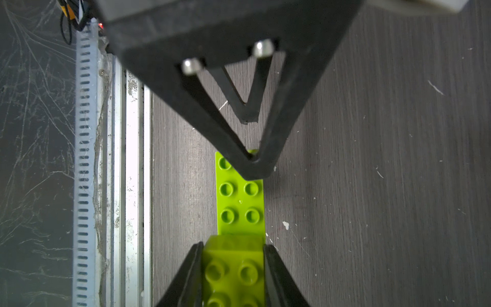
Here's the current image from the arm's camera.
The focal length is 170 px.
- Which image direction, left or right, takes a centred tool away from the matte grey wood grain?
- left
- Suppose a depth-based mist overlay is applied to the picture. Which of the lime-green lego brick at (232, 260) or the matte grey wood grain would be hidden less by the mist?
- the lime-green lego brick
- Which direction, left or right from the camera's perspective, does the matte grey wood grain travel if someone pushes it directly toward the lime-green lego brick at (232, 260)?
- left
- Pulled directly away from the camera, would the matte grey wood grain lead the way ahead of the lime-green lego brick at (232, 260)?
- yes
